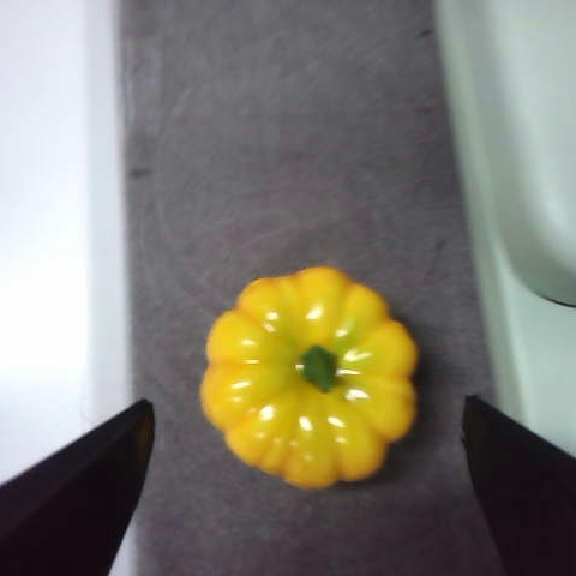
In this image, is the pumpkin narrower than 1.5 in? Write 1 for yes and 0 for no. 0
